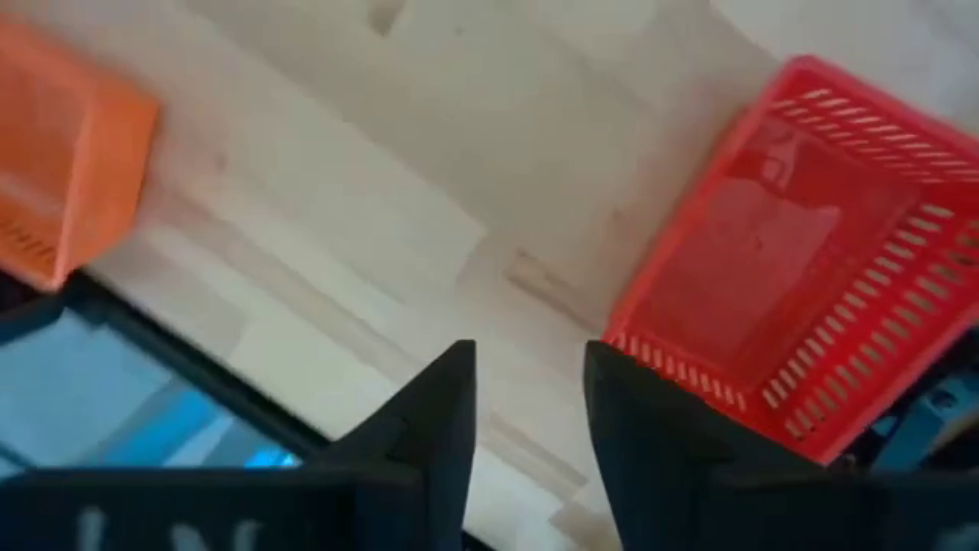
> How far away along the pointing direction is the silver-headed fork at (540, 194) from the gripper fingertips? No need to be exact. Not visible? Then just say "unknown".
unknown
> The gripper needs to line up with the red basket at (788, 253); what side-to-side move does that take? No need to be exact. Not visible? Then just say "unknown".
Right 142 mm
